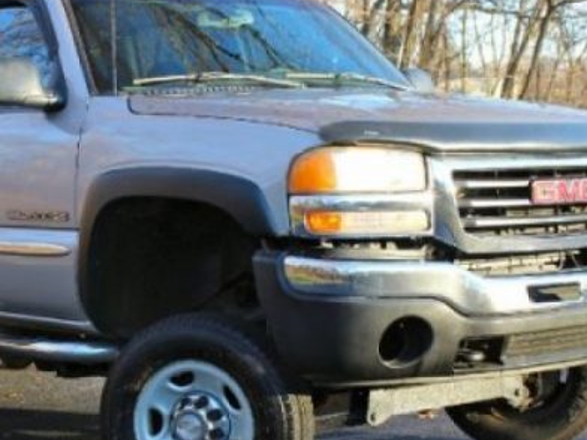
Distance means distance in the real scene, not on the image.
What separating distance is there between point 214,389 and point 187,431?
0.20 meters

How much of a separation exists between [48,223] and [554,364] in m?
2.18

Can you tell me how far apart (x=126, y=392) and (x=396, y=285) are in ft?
4.09

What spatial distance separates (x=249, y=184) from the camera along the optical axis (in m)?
4.70

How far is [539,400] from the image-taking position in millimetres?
6412

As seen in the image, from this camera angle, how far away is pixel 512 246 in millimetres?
4824

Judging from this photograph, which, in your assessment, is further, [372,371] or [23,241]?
[23,241]

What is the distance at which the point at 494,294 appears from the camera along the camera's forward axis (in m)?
4.68

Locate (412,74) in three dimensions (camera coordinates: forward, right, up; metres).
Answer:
(6.63, 0.60, 0.74)

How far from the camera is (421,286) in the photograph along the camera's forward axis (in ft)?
14.9

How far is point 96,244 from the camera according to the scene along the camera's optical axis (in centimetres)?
534

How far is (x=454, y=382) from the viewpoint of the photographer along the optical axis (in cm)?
520

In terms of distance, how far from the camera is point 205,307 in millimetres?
5599

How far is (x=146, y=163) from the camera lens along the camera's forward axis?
5063mm

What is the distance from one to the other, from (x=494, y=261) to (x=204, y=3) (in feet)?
6.90

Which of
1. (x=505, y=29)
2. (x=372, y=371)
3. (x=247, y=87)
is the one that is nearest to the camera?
(x=372, y=371)

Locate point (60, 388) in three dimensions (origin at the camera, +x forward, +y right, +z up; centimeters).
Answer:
(819, -150, -109)

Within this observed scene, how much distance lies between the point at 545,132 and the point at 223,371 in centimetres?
152

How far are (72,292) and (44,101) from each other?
2.72 ft

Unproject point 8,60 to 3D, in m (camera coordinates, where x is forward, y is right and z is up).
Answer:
(5.42, -1.21, 0.68)

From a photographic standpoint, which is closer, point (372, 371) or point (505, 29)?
point (372, 371)

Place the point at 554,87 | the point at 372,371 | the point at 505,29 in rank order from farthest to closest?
the point at 554,87 > the point at 505,29 > the point at 372,371
